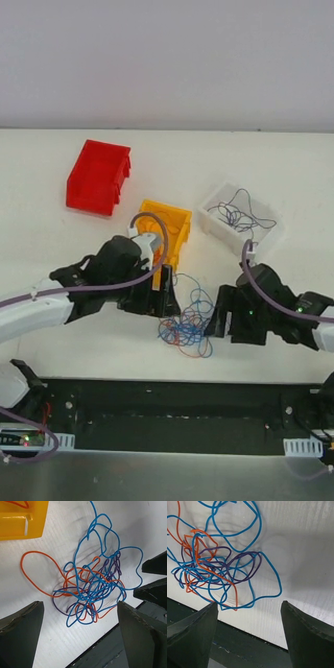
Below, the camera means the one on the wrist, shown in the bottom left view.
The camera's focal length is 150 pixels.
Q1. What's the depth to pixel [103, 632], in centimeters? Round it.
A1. 27

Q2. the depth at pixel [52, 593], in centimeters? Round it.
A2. 20

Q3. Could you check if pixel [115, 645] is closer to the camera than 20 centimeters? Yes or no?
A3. no

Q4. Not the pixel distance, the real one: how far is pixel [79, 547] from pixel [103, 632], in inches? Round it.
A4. 6

